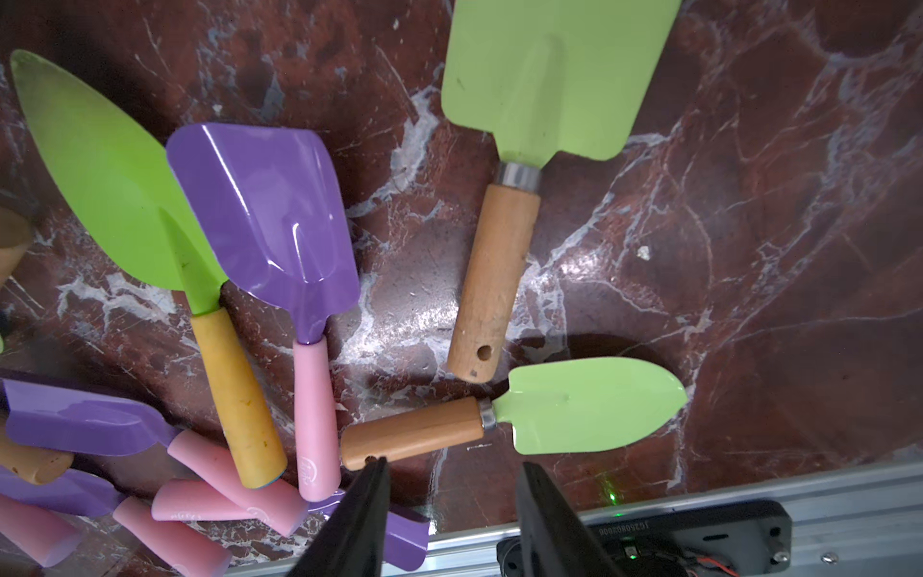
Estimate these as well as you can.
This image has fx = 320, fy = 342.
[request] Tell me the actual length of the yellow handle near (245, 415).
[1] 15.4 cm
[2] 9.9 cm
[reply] 2
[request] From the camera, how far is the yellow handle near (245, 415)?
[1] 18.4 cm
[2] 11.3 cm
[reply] 1
